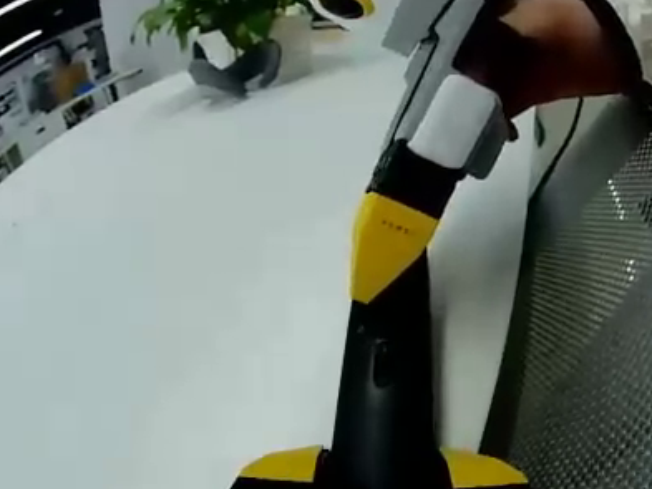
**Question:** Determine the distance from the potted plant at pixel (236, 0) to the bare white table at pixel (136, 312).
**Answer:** 23 in

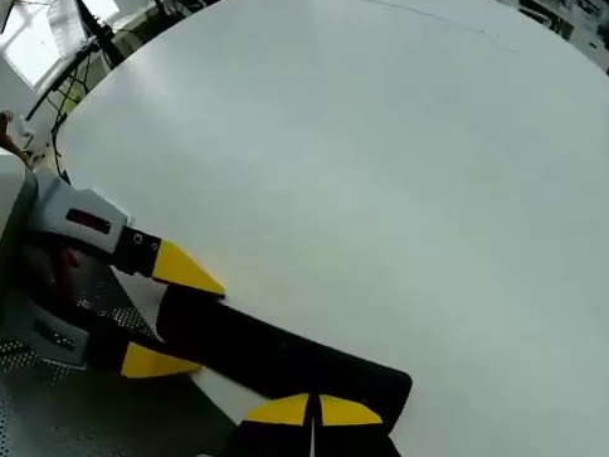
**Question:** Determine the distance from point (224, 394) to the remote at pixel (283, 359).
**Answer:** 2 in

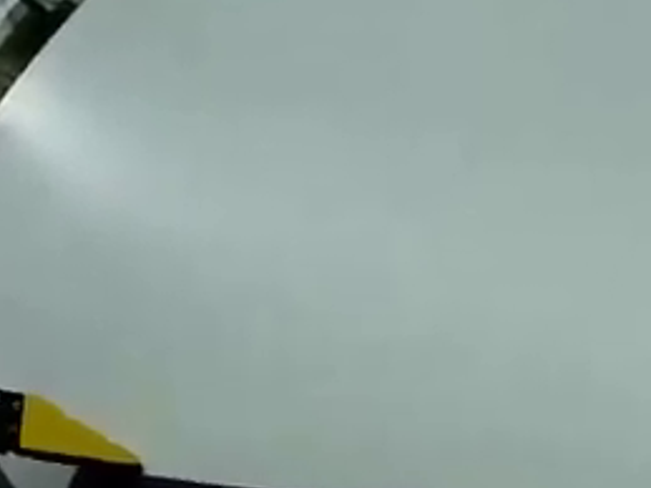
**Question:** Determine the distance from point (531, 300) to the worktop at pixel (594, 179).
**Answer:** 2 in

